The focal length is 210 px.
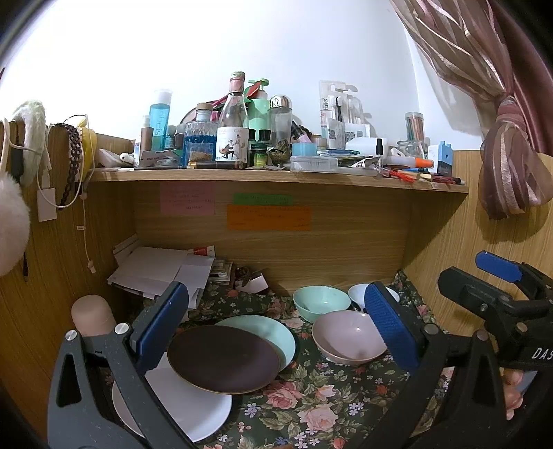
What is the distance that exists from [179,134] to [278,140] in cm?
21.0

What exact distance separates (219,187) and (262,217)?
0.420 feet

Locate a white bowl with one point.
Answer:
(359, 295)

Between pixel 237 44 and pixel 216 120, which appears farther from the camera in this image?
pixel 237 44

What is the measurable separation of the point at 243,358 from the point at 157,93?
546 millimetres

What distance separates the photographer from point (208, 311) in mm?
399

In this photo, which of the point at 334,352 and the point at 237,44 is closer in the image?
the point at 334,352

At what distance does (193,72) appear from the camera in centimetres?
42.1

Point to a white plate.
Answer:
[183,408]

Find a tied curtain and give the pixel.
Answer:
(511,166)

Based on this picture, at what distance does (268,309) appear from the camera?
46.8cm

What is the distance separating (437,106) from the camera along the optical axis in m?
0.411

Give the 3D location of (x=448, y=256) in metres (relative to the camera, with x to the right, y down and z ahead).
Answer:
(0.411, 0.081, 0.379)

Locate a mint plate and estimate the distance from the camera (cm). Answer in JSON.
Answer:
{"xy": [273, 333], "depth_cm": 41.1}

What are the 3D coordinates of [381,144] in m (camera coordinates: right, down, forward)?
(0.166, -0.125, 0.293)

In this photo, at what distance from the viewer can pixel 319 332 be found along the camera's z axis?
37.6cm

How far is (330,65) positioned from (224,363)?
739 mm

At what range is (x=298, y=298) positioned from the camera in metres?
0.523

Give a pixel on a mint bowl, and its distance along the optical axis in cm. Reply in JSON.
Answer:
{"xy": [321, 302], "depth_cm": 53.5}

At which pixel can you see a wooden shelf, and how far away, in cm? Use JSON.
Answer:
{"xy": [277, 178], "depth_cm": 28.2}

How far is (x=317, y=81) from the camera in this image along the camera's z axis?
0.459 meters

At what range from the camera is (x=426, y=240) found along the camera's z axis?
469mm
